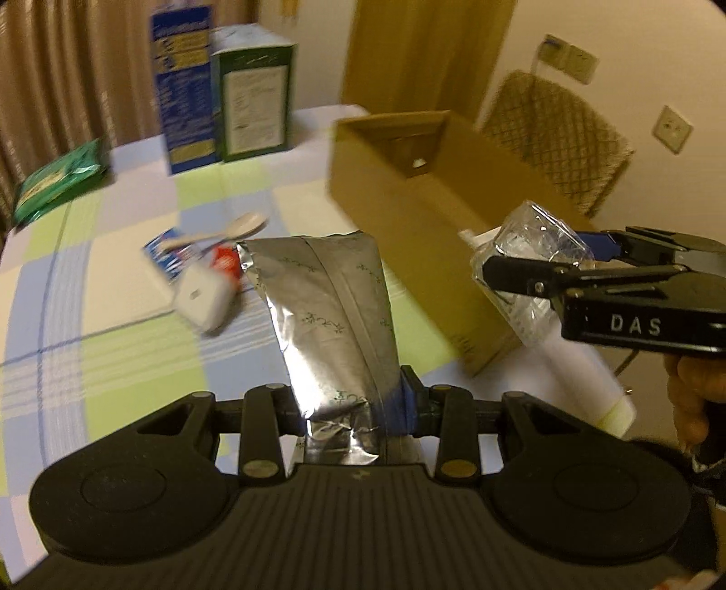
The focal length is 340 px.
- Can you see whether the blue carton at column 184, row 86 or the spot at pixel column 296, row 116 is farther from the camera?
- the spot at pixel column 296, row 116
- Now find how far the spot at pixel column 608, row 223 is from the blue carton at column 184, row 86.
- 986 mm
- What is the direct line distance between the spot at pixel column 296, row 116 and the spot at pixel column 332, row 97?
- 157 mm
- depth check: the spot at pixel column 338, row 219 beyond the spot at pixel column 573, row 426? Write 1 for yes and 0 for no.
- 1
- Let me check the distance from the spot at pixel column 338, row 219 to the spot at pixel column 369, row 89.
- 463 mm
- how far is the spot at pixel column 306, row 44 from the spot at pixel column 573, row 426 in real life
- 1028 mm
